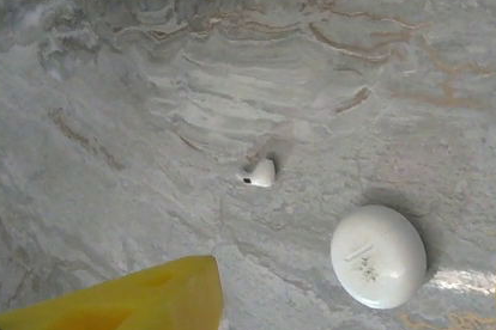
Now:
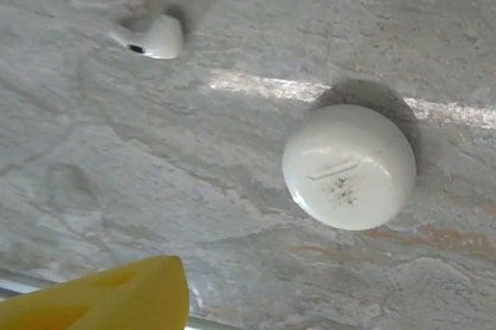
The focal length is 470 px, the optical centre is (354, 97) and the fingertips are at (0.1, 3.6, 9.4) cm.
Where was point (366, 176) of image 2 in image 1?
[380, 253]
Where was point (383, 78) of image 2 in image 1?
[395, 184]
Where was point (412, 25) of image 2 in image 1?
[406, 143]
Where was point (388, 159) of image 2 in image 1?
[394, 239]
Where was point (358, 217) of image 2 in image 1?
[382, 292]
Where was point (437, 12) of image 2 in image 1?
[419, 131]
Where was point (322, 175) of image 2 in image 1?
[352, 256]
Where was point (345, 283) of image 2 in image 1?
out of view
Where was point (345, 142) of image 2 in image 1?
[363, 227]
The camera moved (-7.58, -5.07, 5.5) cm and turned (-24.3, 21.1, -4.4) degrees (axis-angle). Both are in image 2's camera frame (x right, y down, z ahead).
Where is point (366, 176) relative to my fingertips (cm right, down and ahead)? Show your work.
Match in image 1: (380, 253)
Lens distortion: small
With the camera's turn undone = (380, 253) rotated by (24.3, -21.1, 4.4) degrees = (198, 43)
Disparity in x = 198 − 366 = -168 px
Pixels from centre = 198 − 354 = -156 px
Depth = (focal length × move right − pixels from centre × move ahead) ÷ disparity = (470 × (-7.58) − (-156) × 5.5) ÷ (-168) = (-3562.6 − (-858)) ÷ (-168) = -2704.6 ÷ (-168) = 16.1 cm
Right of the camera = (x − centre x) × depth ÷ focal length = (366 − 354) × 16.1 ÷ 470 = 0.4 cm
Down from the camera = (y − centre y) × depth ÷ focal length = (176 − 97) × 16.1 ÷ 470 = 2.7 cm
From the fingertips = (right, down, depth) − fingertips = (0.4, 2.7, 16.1) − (0.1, 3.6, 9.4) = (0.3, -0.9, 6.7) cm
Between the fingers? no
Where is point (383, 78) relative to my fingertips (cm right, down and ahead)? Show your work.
Match in image 1: (395, 184)
Lens distortion: small
With the camera's turn undone = (395, 184) rotated by (24.3, -21.1, 4.4) degrees = (216, -25)
Disparity in x = 216 − 383 = -167 px
Pixels from centre = 216 − 354 = -138 px
Depth = (focal length × move right − pixels from centre × move ahead) ÷ disparity = (470 × (-7.58) − (-138) × 5.5) ÷ (-167) = (-3562.6 − (-759)) ÷ (-167) = -2803.6 ÷ (-167) = 16.8 cm
Right of the camera = (x − centre x) × depth ÷ focal length = (383 − 354) × 16.8 ÷ 470 = 1.0 cm
Down from the camera = (y − centre y) × depth ÷ focal length = (78 − 97) × 16.8 ÷ 470 = -0.7 cm
From the fingertips = (right, down, depth) − fingertips = (1.0, -0.7, 16.8) − (0.1, 3.6, 9.4) = (0.9, -4.3, 7.4) cm
Between the fingers? no
